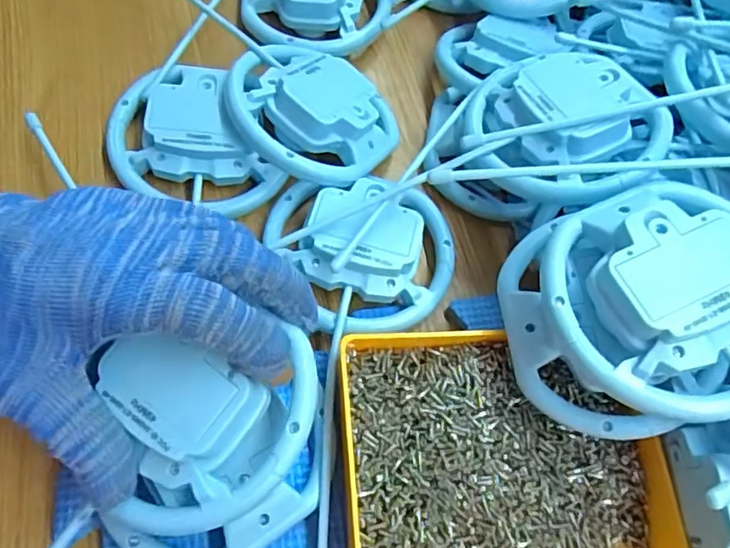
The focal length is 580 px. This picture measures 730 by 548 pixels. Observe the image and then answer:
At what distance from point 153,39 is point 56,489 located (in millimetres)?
267

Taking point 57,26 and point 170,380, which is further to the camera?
point 57,26

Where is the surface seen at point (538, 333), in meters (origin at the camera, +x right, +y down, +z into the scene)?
(0.079, 0.027, 0.263)

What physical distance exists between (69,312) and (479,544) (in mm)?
193

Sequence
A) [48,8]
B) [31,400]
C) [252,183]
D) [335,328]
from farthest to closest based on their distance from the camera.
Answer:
[48,8]
[252,183]
[335,328]
[31,400]

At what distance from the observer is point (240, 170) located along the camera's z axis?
32.3 centimetres

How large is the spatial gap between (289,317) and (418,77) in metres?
0.23

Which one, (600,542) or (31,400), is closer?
(31,400)

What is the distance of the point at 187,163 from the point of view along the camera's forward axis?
1.034ft

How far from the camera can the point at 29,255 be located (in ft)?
0.66

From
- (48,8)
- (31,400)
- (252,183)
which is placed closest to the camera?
(31,400)

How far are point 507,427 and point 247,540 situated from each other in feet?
0.41

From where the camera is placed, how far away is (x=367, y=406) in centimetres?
26.6

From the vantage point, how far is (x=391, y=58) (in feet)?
1.32

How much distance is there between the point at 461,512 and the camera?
253 millimetres

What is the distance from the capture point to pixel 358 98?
1.076 feet

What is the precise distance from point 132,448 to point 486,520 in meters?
0.15

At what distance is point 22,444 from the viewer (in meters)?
0.27

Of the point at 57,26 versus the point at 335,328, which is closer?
the point at 335,328

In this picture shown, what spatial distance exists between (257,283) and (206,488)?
7.8cm

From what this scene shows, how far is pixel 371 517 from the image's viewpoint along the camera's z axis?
9.69 inches

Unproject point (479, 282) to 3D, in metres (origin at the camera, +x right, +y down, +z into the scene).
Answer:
(0.071, 0.005, 0.357)

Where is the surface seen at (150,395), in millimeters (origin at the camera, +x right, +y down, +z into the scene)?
(-82, 46, 224)
